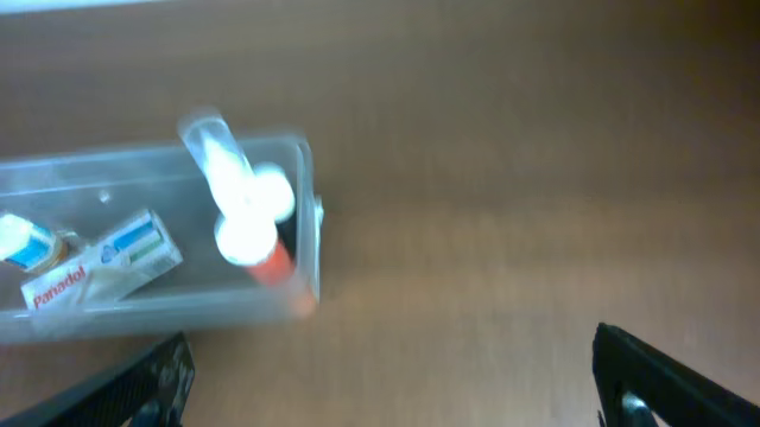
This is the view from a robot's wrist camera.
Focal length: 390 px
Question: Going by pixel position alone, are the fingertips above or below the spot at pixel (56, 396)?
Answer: above

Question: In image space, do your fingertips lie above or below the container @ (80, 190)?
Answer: below

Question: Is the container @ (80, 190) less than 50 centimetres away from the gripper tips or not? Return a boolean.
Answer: true

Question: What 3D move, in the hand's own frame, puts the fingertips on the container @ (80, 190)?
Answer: left 27.0 centimetres, down 5.4 centimetres and forward 24.8 centimetres

